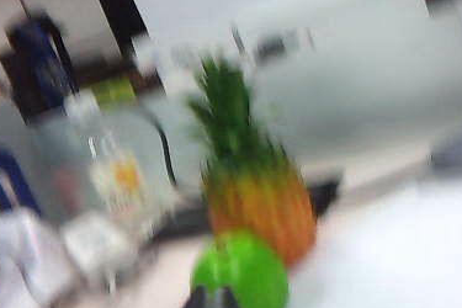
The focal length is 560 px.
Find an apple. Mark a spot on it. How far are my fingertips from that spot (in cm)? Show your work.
Where the fingertips would meet: at (212, 292), depth: about 9.6 cm
Apple: at (247, 275), depth: about 43.8 cm
Forward = object depth - fingertip depth = 43.8 - 9.6 = 34.2 cm
Right of the fingertips: about -0.5 cm
Down from the fingertips: about 11.9 cm
Distance = sqrt(forward^2 + right^2 + down^2) = sqrt(34.2^2 + (-0.5)^2 + 11.9^2) = 36.2 cm
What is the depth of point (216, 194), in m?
0.51
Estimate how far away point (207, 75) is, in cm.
50.7
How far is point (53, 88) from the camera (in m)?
1.02
